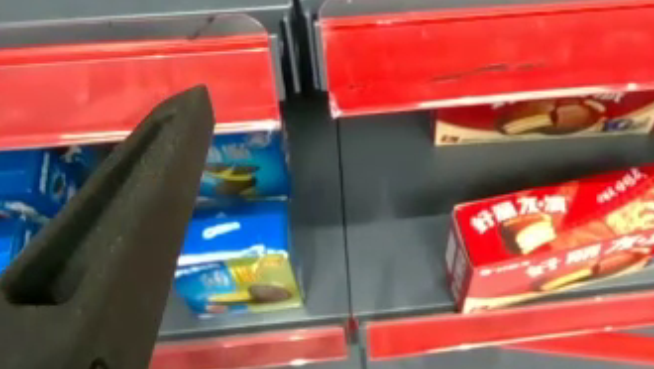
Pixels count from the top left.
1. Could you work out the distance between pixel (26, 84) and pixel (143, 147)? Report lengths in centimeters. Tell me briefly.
Measured in 3D, the distance from pixel (26, 84) to pixel (143, 147) is 16.2 centimeters.
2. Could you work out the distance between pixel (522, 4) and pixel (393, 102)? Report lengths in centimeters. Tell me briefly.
Measured in 3D, the distance from pixel (522, 4) to pixel (393, 102) is 6.1 centimeters.
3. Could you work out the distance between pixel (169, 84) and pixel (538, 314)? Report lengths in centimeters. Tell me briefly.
Measured in 3D, the distance from pixel (169, 84) to pixel (538, 314) is 40.7 centimeters.
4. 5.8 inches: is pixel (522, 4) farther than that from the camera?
yes
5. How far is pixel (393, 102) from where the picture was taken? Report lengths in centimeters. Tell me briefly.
The z-distance from the camera to pixel (393, 102) is 24.6 centimeters.
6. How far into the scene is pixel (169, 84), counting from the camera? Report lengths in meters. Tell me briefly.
Pixel (169, 84) lies at roughly 0.245 meters from the camera.
